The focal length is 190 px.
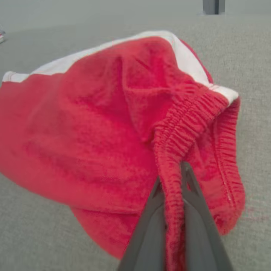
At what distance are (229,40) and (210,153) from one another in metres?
0.17

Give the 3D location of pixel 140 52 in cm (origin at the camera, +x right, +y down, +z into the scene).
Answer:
(0.4, -5.8, 13.6)

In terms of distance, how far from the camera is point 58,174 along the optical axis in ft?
0.52

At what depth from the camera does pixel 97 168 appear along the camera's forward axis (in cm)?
14.0

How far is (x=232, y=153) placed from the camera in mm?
120

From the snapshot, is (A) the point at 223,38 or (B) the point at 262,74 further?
(A) the point at 223,38

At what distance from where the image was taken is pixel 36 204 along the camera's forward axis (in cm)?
16.3

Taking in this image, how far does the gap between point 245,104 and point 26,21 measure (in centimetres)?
105.7

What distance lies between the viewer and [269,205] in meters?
0.10

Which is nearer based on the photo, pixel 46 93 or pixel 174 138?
pixel 174 138

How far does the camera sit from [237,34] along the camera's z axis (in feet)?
0.74

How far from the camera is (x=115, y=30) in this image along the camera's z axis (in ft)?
1.08

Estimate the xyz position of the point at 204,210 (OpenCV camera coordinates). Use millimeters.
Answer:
(26, 28, 65)

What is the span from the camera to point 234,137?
4.88 inches

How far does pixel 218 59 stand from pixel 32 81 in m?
0.21

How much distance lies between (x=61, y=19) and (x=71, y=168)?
86.8 cm

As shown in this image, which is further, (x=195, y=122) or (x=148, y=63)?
(x=148, y=63)

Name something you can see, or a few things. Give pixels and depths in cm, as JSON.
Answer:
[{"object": "gathered elastic waistband", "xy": [188, 121], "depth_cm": 10.6}]
